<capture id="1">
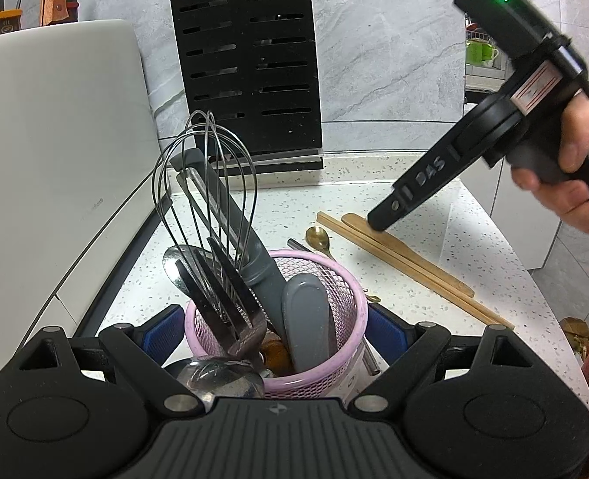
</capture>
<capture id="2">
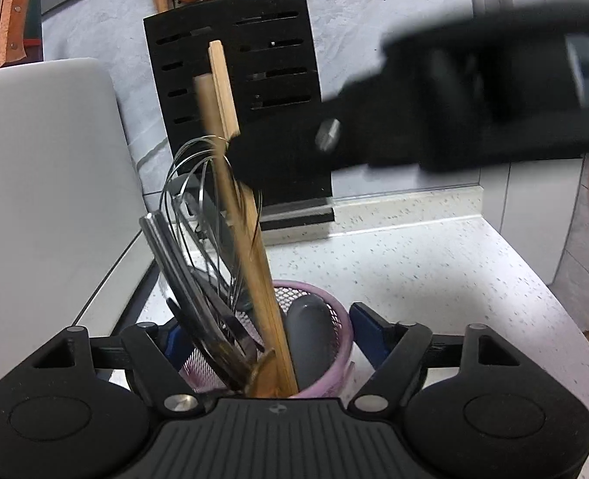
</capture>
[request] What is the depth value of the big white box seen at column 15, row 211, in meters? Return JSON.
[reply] {"value_m": 0.154}
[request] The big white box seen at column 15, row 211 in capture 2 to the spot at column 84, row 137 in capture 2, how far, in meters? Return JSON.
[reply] {"value_m": 0.113}
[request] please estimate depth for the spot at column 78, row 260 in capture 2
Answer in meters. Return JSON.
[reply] {"value_m": 0.224}
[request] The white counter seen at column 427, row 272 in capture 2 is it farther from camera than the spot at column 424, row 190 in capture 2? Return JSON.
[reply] {"value": false}
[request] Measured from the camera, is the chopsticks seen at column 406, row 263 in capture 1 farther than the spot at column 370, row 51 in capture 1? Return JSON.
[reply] {"value": false}
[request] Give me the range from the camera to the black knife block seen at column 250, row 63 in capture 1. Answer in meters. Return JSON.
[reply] {"value_m": 0.315}
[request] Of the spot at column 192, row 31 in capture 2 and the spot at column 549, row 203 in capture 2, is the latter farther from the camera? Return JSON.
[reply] {"value": true}
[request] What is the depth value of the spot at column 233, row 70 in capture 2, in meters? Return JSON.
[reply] {"value_m": 0.263}
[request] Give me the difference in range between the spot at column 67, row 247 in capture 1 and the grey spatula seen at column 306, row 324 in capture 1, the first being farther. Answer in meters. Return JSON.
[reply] {"value_m": 0.090}
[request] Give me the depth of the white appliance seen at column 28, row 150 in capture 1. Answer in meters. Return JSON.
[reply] {"value_m": 0.170}
